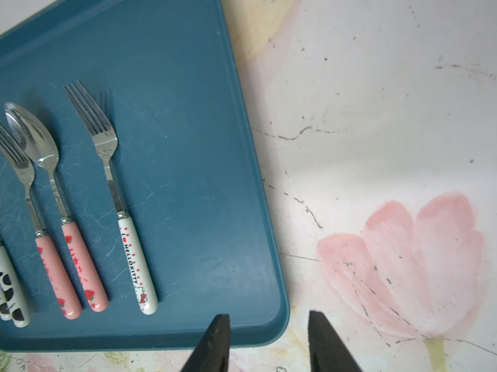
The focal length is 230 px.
Q1. Is the blue tray at pixel x=145, y=51 sitting left or right of the fingertips?
A1. left

Q2. how far do I still have to push forward to be even with the blue tray at pixel x=145, y=51
A2. approximately 13.0 cm

Q3. Using the camera on the wrist, should the hand be nudged up or down to point right at the blue tray at pixel x=145, y=51?
A3. up

